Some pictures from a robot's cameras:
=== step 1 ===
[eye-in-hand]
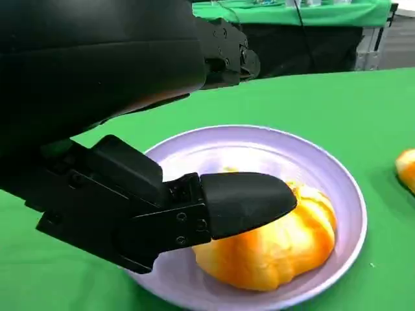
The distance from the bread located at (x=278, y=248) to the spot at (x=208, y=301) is 1.9 inches.
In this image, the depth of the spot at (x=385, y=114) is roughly 13.7 inches.
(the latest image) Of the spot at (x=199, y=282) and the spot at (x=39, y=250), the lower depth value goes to the spot at (x=199, y=282).
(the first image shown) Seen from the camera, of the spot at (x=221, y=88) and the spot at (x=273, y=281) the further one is the spot at (x=221, y=88).
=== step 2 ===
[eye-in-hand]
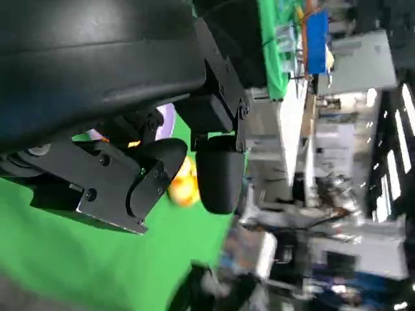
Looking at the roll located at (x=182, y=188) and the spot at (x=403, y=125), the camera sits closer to the roll located at (x=182, y=188).
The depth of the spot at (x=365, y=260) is 119.0 inches.
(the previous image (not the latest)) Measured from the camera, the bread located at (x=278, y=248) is 5.7 inches away.
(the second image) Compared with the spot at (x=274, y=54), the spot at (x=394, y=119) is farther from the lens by 109.4 inches.
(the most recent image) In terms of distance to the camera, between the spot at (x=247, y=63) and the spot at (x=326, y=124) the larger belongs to the spot at (x=326, y=124).
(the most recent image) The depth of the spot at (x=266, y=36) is 37.9 inches.
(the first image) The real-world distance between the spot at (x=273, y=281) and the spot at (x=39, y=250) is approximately 6.9 inches.
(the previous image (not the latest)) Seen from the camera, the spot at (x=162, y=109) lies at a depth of 16.4 inches.
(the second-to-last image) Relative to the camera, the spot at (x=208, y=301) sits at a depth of 5.3 inches.
